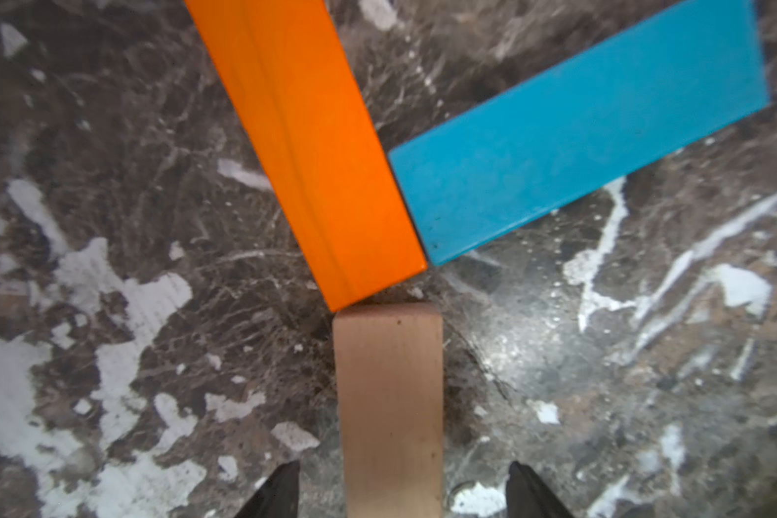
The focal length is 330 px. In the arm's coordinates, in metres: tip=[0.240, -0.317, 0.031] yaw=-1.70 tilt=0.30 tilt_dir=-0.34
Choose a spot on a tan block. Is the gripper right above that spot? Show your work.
Tan block: at (391, 410)
Spot straight below the gripper: (402, 478)
Offset right in the picture ≈ -0.003 m
Offset up in the picture ≈ 0.021 m
Picture right, in the arm's axes = (cos(yaw), sin(yaw)) = (cos(-1.70), sin(-1.70)) = (-0.129, -0.992)
Picture up, in the arm's axes = (-sin(yaw), cos(yaw)) = (0.992, -0.129)
Move = offset right · picture right + offset up · picture up = -0.003 · (-0.129, -0.992) + 0.021 · (0.992, -0.129) = (0.021, 0.000) m
Goal = tip + move = (0.240, -0.317) + (0.021, 0.000) = (0.261, -0.317) m
Distance to move = √(0.021² + 0.000²) = 0.021 m
Lined up (within 0.02 m)? 0.021 ≥ 0.02, so no
